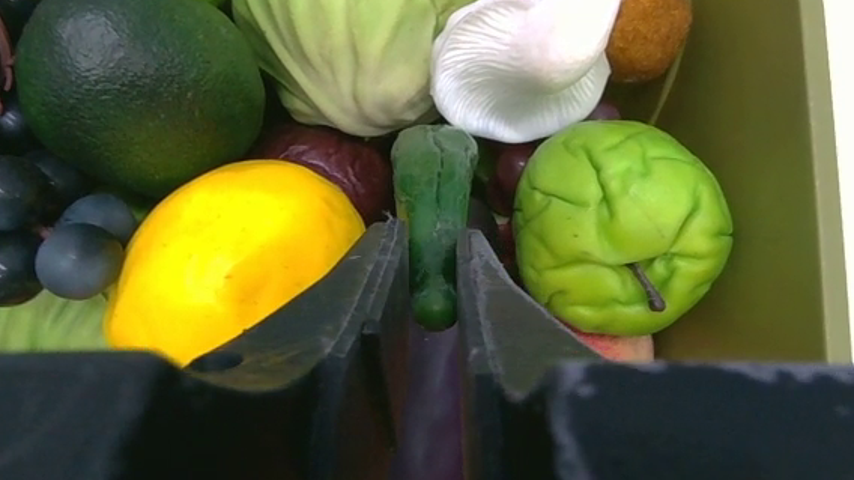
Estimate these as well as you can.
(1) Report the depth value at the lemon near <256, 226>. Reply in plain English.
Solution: The z-distance from the camera to the lemon near <256, 226> is 15.9 cm.
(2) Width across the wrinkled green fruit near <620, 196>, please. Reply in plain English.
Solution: Side to side, the width of the wrinkled green fruit near <620, 196> is about 6.3 cm.
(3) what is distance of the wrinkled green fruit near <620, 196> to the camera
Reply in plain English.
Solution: Relative to the camera, the wrinkled green fruit near <620, 196> sits at a depth of 18.6 cm.
